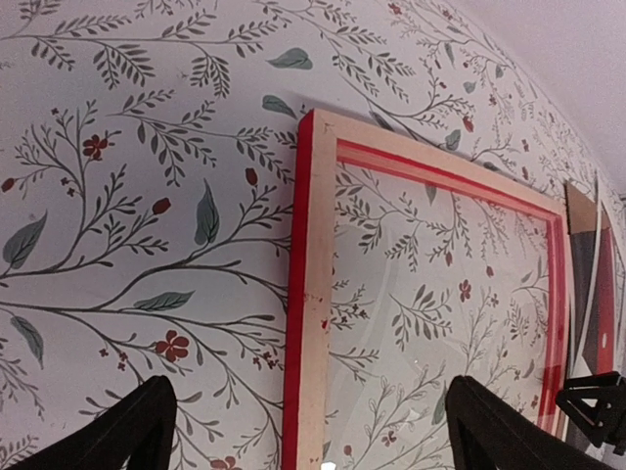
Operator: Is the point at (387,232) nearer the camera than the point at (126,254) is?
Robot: no
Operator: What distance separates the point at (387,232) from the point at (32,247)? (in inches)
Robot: 8.0
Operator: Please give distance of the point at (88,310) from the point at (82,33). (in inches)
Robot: 6.1
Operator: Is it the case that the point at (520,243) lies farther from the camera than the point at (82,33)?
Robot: yes
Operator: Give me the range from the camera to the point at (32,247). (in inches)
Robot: 4.7
